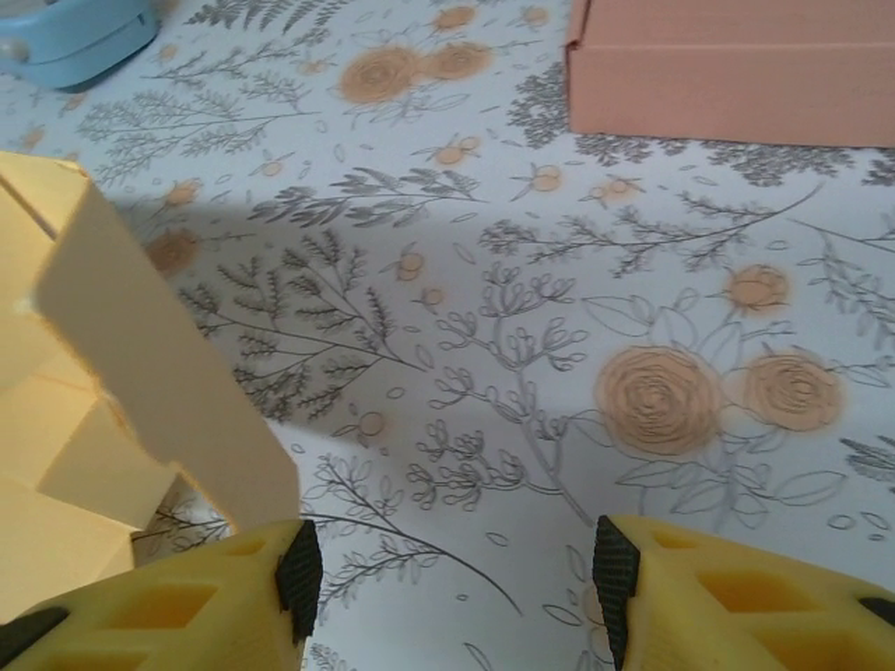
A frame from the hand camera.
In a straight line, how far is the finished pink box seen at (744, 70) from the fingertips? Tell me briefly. roughly 19.8 centimetres
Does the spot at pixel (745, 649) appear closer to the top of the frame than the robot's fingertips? No.
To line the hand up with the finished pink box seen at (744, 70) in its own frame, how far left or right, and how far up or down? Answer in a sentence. The in-plane displacement from the gripper axis to the finished pink box seen at (744, 70) amounts to 10.7 centimetres to the right and 7.6 centimetres up.
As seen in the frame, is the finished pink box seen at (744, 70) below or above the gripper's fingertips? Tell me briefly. The finished pink box seen at (744, 70) appears above the gripper's fingertips in the frame.
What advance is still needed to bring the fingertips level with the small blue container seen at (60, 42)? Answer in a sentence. That'd be 28.0 centimetres.
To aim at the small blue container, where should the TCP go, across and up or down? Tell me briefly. Just 22.0 centimetres to the left and 9.2 centimetres up.
